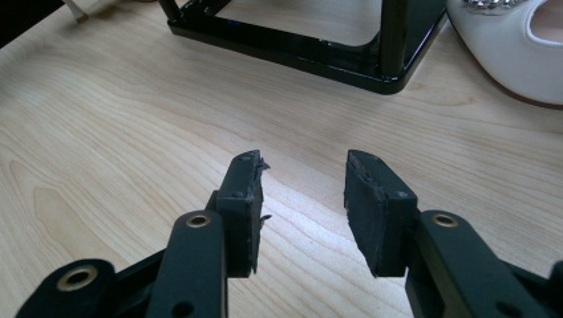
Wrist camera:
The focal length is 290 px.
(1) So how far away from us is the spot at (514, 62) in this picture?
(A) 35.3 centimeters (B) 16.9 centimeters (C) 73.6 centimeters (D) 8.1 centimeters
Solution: (B) 16.9 centimeters
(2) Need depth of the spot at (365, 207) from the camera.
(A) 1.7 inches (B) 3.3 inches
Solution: (B) 3.3 inches
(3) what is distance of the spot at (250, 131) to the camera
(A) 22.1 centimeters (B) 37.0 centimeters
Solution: (A) 22.1 centimeters
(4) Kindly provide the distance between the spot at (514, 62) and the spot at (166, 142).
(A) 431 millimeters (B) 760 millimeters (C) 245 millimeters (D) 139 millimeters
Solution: (C) 245 millimeters
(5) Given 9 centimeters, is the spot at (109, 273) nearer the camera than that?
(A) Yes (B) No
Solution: (A) Yes
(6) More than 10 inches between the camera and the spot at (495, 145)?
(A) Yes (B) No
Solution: (B) No
